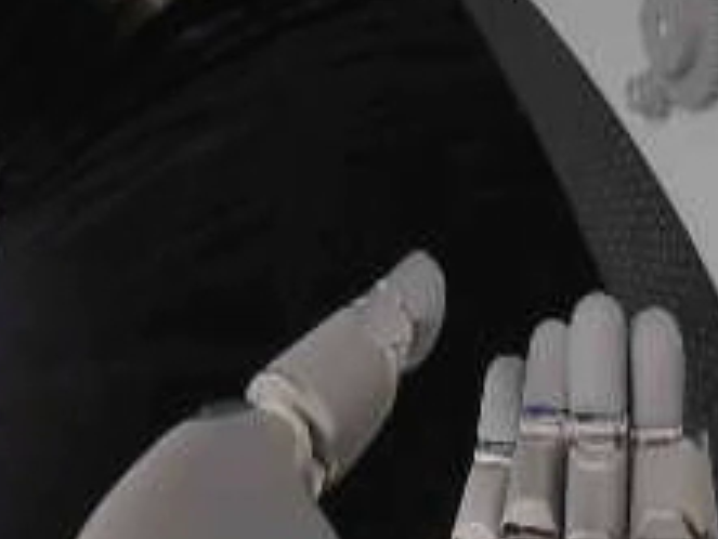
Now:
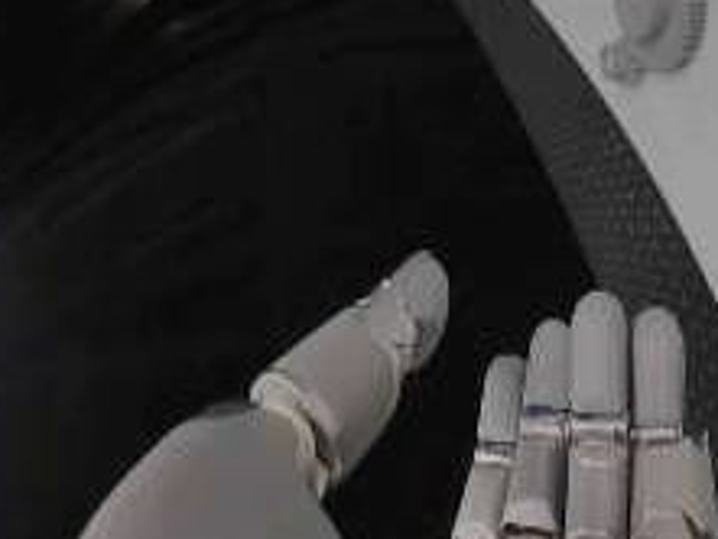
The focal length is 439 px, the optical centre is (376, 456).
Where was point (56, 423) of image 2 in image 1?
[69, 427]
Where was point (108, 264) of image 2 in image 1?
[122, 269]
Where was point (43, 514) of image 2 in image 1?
[55, 517]
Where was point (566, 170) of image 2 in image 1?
[585, 192]
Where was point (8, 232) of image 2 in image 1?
[22, 234]
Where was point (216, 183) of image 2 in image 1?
[230, 190]
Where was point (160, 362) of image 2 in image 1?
[174, 368]
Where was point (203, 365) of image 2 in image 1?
[216, 372]
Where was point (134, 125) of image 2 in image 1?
[148, 129]
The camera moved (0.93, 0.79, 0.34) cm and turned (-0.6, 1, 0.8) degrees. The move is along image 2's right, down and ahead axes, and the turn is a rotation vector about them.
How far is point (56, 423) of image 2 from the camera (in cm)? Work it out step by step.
In image 1: (69, 427)
Lens distortion: too large to triangulate
Depth by eye ~ 89.3 cm
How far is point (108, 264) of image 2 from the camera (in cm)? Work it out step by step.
In image 1: (122, 269)
Lens distortion: too large to triangulate
Depth by eye ~ 100.5 cm
